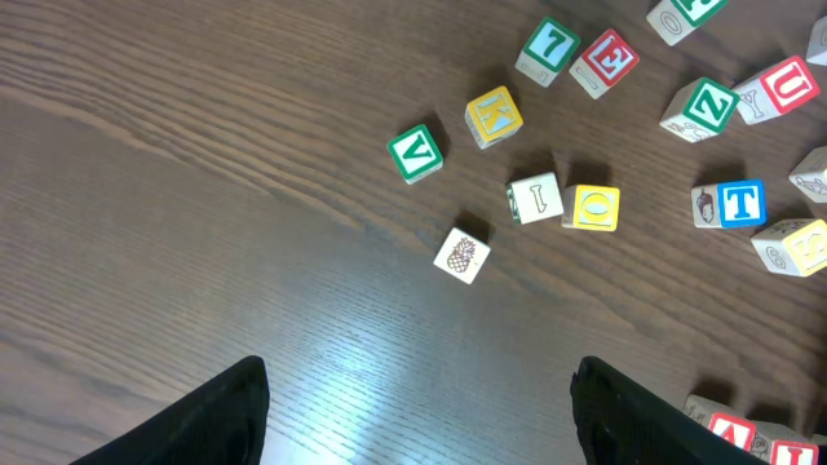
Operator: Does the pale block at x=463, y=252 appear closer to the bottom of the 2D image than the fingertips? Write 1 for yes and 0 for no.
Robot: 0
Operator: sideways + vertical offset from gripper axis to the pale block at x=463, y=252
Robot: right by 3.3 centimetres; down by 6.9 centimetres
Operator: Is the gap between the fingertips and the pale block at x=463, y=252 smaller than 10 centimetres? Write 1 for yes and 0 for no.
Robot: 0
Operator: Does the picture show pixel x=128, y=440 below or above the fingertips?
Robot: below
